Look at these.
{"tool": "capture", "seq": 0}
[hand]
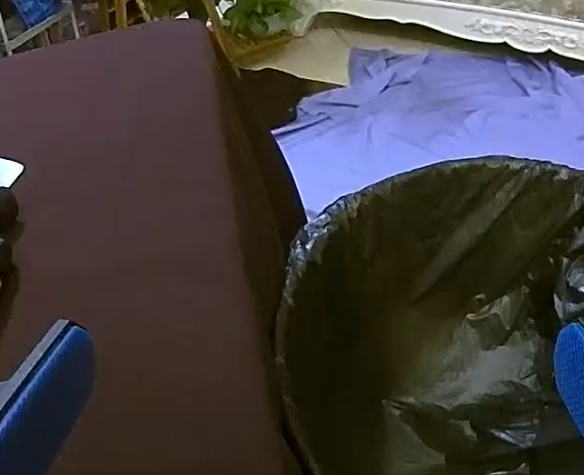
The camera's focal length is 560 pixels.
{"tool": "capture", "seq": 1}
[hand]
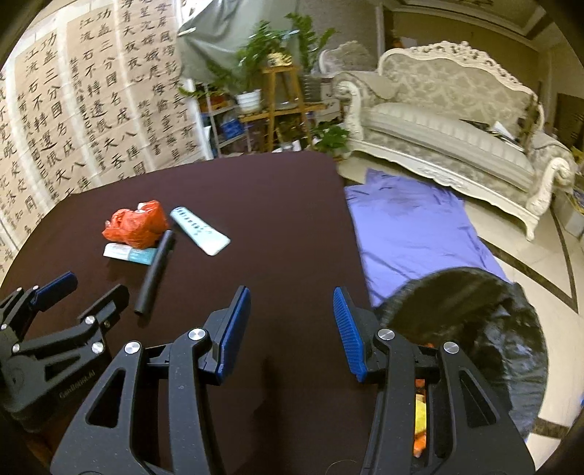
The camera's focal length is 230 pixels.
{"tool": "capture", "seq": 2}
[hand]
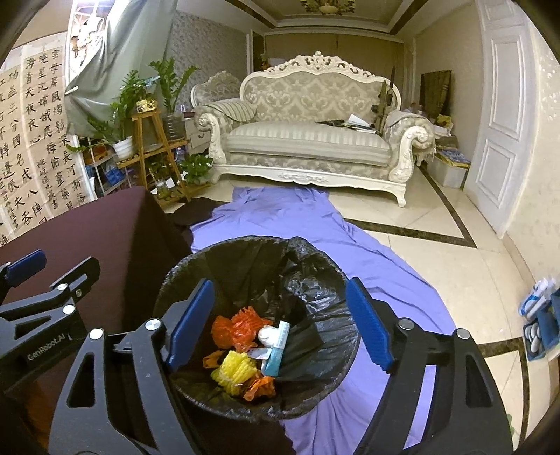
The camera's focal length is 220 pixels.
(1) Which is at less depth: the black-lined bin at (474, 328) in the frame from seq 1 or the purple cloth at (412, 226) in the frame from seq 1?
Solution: black-lined bin
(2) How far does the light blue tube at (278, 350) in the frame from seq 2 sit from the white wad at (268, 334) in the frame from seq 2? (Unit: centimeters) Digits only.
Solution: 3.6
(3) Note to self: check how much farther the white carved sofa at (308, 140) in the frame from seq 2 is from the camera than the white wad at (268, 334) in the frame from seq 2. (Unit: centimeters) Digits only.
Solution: 109.2
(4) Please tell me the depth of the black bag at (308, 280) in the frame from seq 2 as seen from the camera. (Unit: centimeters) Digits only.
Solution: 32.3
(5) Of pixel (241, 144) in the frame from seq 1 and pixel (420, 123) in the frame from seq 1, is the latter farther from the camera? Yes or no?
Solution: No.
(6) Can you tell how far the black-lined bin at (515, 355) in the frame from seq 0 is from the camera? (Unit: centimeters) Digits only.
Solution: 39.6
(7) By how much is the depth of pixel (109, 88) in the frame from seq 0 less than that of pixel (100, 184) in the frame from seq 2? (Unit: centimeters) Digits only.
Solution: 77.6
